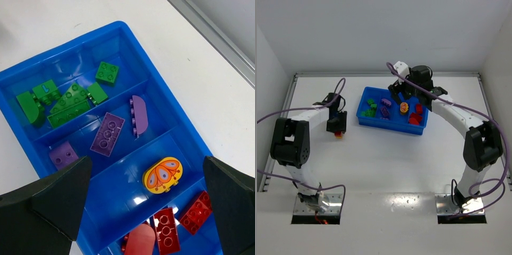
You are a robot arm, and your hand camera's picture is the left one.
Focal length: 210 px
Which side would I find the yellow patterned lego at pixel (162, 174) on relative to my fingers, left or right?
It's right for the yellow patterned lego at pixel (162, 174).

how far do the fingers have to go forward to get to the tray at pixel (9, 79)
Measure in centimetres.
About 14.1 centimetres.

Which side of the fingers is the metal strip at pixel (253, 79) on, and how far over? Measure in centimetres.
About 21.0 centimetres right, I think.

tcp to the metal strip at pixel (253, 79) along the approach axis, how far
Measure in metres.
0.264 metres.

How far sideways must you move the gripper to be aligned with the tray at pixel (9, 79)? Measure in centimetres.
17.7 centimetres left, approximately.

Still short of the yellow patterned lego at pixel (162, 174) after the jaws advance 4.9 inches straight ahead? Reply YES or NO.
NO

